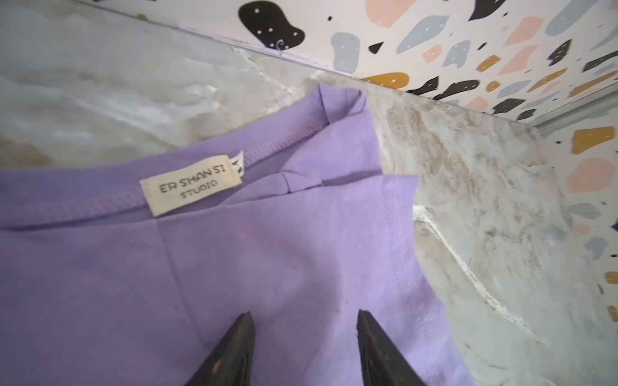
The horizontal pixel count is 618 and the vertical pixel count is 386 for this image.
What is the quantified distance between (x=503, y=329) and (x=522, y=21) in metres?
0.277

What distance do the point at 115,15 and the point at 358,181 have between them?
0.149 metres

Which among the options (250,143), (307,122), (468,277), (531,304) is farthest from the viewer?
(531,304)

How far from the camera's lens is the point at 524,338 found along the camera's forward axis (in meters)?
0.214

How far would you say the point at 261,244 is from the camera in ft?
0.336

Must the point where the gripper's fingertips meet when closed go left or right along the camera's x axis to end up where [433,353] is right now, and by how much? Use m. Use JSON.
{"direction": "right", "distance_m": 0.084}

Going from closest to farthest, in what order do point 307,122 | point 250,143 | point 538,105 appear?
point 250,143
point 307,122
point 538,105

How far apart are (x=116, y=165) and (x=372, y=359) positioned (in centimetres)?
11.8

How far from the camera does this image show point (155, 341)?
0.080 meters

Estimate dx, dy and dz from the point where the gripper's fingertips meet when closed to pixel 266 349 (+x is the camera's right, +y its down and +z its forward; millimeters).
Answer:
(-16, 10, 2)

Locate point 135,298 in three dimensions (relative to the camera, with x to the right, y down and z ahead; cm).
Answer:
(-6.3, 3.4, 8.1)

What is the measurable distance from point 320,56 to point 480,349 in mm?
263

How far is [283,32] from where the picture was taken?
162 mm

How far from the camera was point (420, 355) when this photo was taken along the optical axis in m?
0.135

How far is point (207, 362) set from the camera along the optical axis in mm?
67

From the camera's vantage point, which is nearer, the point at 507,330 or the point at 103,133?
the point at 103,133

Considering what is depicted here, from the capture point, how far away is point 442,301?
16.7cm

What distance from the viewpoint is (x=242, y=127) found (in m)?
0.122

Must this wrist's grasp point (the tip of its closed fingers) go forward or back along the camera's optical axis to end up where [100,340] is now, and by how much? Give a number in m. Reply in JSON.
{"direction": "back", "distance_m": 0.020}

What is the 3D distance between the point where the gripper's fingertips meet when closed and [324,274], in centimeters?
2.7

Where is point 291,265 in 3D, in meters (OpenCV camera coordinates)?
(-0.007, 0.029, 0.106)

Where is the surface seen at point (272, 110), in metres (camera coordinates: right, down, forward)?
(-0.020, -0.053, 0.135)

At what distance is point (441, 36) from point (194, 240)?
0.265m

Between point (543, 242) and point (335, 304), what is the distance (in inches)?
14.42

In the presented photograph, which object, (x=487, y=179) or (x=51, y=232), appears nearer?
(x=51, y=232)

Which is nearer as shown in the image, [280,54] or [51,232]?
[51,232]

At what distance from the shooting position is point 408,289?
14.4 centimetres
